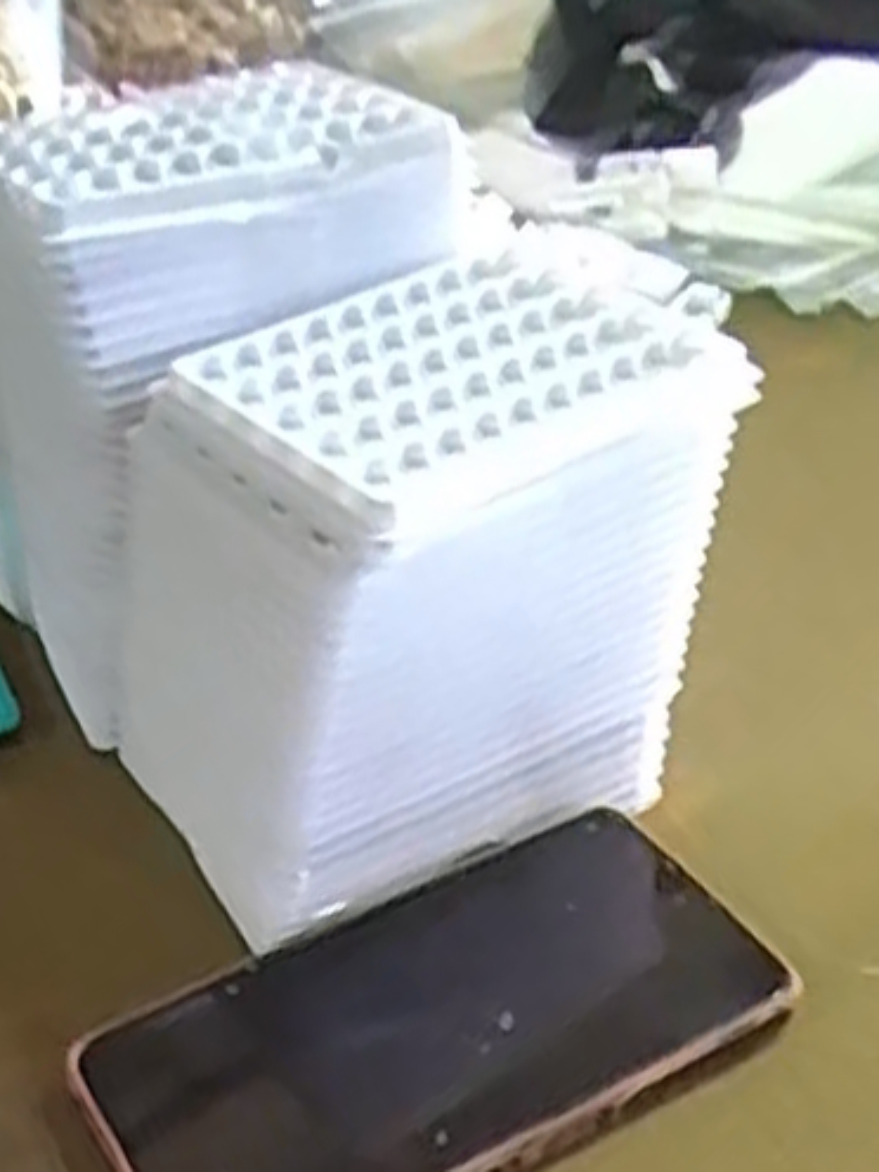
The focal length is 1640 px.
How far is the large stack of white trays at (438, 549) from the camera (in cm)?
43.9
